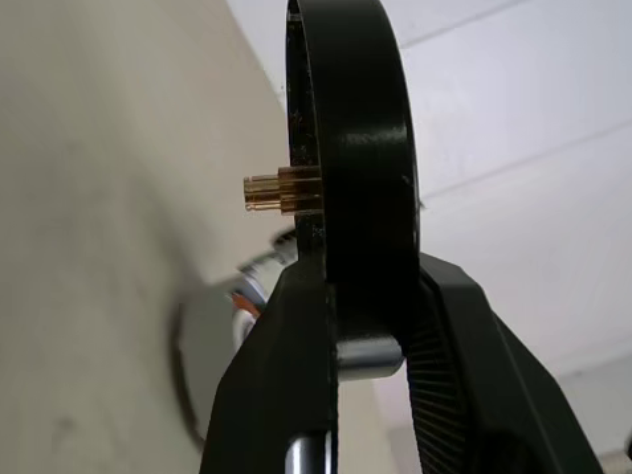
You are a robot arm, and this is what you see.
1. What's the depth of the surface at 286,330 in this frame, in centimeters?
about 6.9cm
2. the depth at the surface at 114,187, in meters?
about 0.225m
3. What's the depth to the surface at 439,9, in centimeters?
about 74.6cm
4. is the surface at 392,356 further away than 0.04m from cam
yes
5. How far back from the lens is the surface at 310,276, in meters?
about 0.083m
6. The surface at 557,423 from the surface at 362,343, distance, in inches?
about 1.4in
